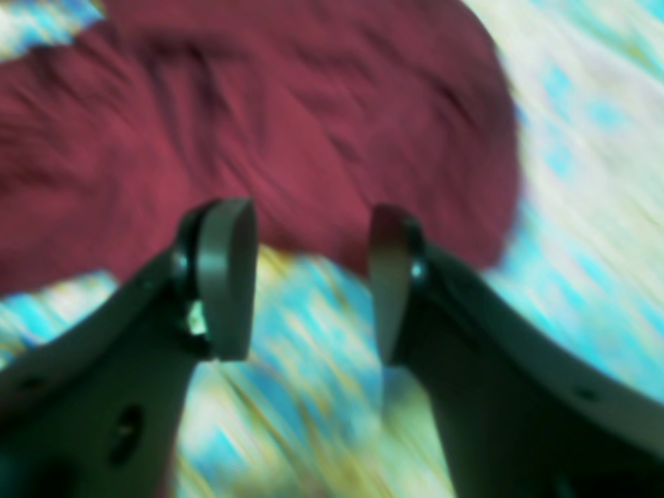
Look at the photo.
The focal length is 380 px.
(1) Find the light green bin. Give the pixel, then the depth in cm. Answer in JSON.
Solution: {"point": null, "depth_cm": null}
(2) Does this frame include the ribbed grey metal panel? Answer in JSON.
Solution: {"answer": false}
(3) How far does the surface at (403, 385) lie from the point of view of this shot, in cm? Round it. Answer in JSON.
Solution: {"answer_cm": 21}
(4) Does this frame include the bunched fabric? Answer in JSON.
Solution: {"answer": true}
